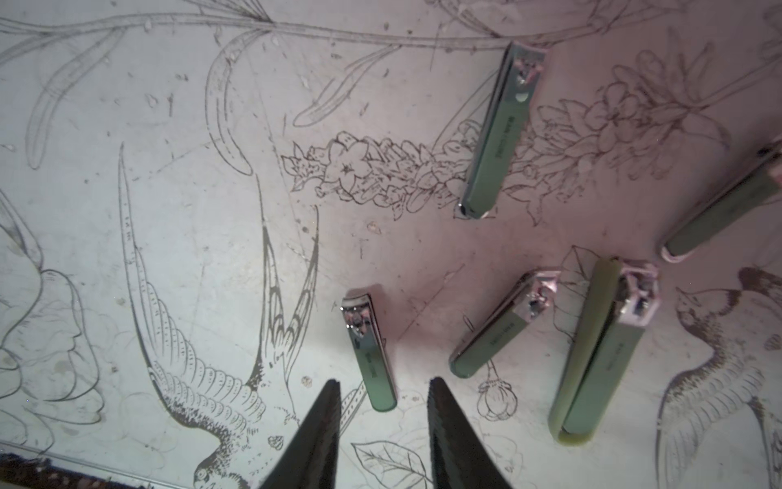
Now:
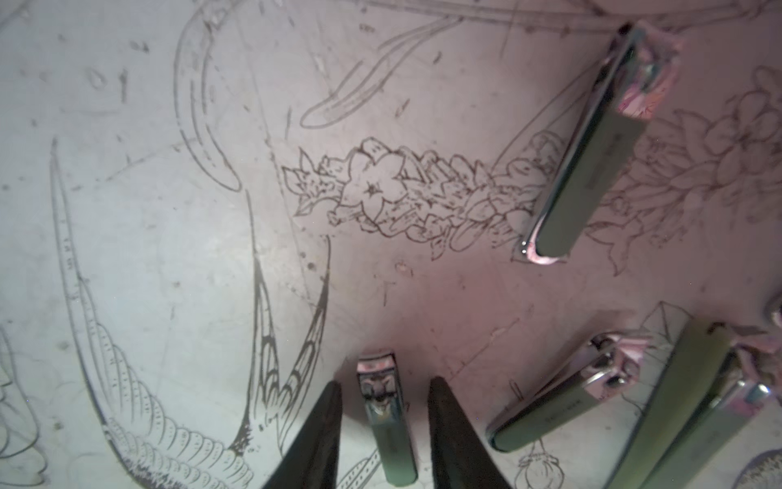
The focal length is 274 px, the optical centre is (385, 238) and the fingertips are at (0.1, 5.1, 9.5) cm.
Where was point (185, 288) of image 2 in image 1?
[212, 251]
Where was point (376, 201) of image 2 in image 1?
[350, 177]
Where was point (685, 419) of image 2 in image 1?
[597, 335]
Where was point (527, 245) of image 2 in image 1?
[463, 205]
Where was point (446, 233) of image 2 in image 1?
[403, 199]
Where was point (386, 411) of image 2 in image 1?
[365, 336]
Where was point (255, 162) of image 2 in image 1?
[262, 153]
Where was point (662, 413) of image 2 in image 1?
[584, 336]
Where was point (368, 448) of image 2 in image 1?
[356, 380]
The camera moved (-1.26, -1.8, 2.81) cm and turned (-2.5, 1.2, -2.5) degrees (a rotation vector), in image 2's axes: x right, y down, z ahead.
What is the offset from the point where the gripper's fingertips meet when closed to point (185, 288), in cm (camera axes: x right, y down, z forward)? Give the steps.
Same point in image 1: (212, 251)
Lens distortion: small
With the camera's turn undone = (212, 251) rotated by (2.5, -1.2, 2.5) degrees = (204, 231)
Parallax in y = 231 - 288 = -57 px
Pixels from centre = 231 - 238 = -7 px
Depth = (focal length * move down - pixels from centre * move ahead) / parallax = (274 * (-1.8) - (-7) * 2.81) / (-57) = (-493.2 - (-19.67)) / (-57) = -473.53 / (-57) = 8.3 cm
Right of the camera = (x - centre x) * depth / focal length = (185 - 385) * 8.3 / 274 = -6.1 cm
Down from the camera = (y - centre y) * depth / focal length = (288 - 238) * 8.3 / 274 = 1.5 cm
From the fingertips = (right, down, depth) - fingertips = (-6.1, 1.5, 8.3) - (0.1, 5.1, 9.5) = (-6.2, -3.6, -1.2) cm
Is that point where the fingertips would close? no
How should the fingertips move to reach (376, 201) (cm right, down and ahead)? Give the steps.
Same point in image 1: (350, 177)
Lens distortion: small
With the camera's turn undone = (350, 177) rotated by (2.5, -1.2, 2.5) degrees = (347, 163)
Parallax in y = 163 - 201 = -38 px
Pixels from centre = 163 - 238 = -75 px
Depth = (focal length * move down - pixels from centre * move ahead) / parallax = (274 * (-1.8) - (-75) * 2.81) / (-38) = (-493.2 - (-210.75)) / (-38) = -282.45 / (-38) = 7.4 cm
Right of the camera = (x - centre x) * depth / focal length = (376 - 385) * 7.4 / 274 = -0.2 cm
Down from the camera = (y - centre y) * depth / focal length = (201 - 238) * 7.4 / 274 = -1.0 cm
From the fingertips = (right, down, depth) - fingertips = (-0.2, -1.0, 7.4) - (0.1, 5.1, 9.5) = (-0.3, -6.1, -2.1) cm
Is that point where the fingertips would close? no
